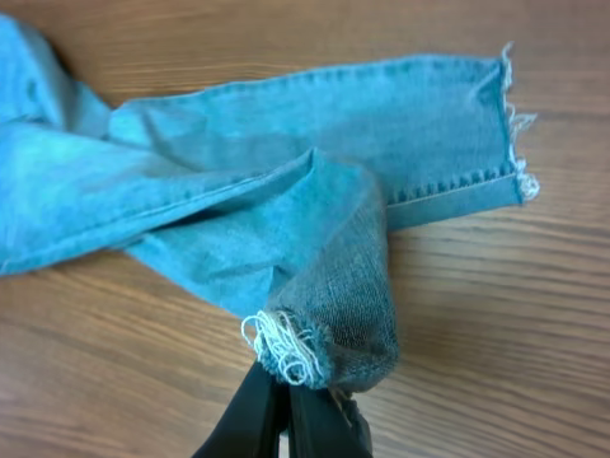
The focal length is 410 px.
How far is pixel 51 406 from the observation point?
0.46 meters

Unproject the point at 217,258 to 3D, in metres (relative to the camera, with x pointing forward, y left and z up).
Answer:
(0.390, 0.083, -0.028)

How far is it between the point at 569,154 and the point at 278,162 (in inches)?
9.20

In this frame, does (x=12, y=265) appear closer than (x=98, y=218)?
No

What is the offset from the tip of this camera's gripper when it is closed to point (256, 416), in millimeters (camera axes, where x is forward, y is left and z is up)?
(-30, 2, 5)

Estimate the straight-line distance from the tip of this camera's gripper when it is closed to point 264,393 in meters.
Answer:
0.02

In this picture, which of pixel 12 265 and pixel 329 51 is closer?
pixel 329 51

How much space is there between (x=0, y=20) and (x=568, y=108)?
1.995ft

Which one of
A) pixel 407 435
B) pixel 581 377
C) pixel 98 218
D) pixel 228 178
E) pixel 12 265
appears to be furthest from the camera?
pixel 12 265

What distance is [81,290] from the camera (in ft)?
1.50

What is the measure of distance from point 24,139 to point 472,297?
494 millimetres

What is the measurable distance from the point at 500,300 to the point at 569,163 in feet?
0.38

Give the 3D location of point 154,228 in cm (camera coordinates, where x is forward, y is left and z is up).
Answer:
(40.0, 14.9, 0.1)

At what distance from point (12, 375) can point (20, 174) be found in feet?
0.81

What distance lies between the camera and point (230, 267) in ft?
1.27

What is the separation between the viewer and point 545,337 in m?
0.31

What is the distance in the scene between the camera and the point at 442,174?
1.126 ft

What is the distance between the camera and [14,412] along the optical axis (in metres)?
0.48

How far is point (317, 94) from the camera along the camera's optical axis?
0.38m

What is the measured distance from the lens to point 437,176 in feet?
1.13

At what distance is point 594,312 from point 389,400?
164 mm

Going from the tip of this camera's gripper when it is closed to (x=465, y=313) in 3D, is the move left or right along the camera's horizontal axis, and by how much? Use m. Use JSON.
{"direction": "right", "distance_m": 0.131}

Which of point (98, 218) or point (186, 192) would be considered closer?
point (186, 192)

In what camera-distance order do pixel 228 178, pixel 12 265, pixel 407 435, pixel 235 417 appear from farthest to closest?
pixel 12 265, pixel 228 178, pixel 407 435, pixel 235 417

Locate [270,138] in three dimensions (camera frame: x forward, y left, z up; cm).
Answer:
(39.6, 3.4, 8.8)

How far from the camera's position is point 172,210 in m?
0.39

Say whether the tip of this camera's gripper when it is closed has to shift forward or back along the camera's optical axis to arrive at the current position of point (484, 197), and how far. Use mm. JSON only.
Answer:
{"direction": "forward", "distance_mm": 237}
